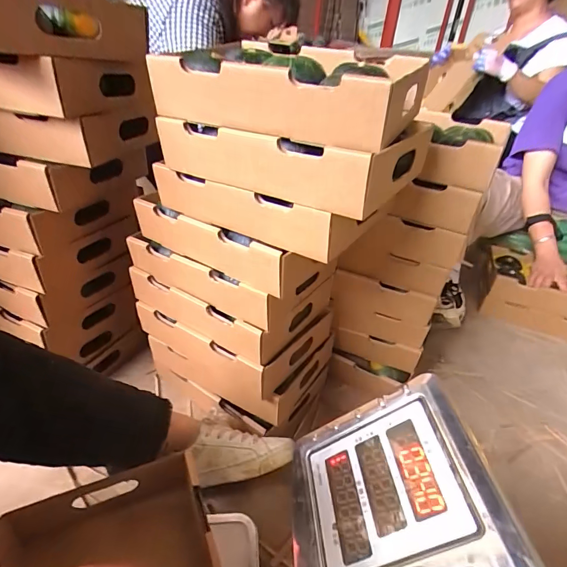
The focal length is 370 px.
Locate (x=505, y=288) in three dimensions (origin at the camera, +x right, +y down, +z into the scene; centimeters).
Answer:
(59.0, 1.4, 99.0)

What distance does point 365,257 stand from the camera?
0.680 m

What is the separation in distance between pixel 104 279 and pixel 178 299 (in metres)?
0.167

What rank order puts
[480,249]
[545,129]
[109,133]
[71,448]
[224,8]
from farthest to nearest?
[480,249] → [545,129] → [224,8] → [109,133] → [71,448]

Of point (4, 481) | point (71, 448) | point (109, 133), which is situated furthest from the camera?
point (4, 481)

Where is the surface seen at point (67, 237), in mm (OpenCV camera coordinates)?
(-341, -72, 587)

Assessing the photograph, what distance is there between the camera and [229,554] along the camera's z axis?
47.7 cm

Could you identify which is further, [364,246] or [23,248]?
[364,246]

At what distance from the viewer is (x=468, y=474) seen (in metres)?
0.255

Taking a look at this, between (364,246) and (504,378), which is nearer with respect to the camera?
(364,246)

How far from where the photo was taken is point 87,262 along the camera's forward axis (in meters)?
0.638

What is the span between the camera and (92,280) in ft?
2.152

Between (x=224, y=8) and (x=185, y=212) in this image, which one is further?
(x=224, y=8)

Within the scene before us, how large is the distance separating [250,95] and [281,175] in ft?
0.316

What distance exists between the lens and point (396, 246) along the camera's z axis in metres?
0.654

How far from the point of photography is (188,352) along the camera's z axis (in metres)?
0.653

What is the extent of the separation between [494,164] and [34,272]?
0.719 meters

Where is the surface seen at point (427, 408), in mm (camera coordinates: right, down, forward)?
(116, 101, 301)

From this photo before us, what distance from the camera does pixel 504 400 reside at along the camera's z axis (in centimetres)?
79.6

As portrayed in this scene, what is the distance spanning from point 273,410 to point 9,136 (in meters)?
0.554

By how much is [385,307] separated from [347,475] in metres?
0.438

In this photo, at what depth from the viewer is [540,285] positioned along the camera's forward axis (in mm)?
973

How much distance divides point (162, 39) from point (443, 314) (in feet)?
3.107
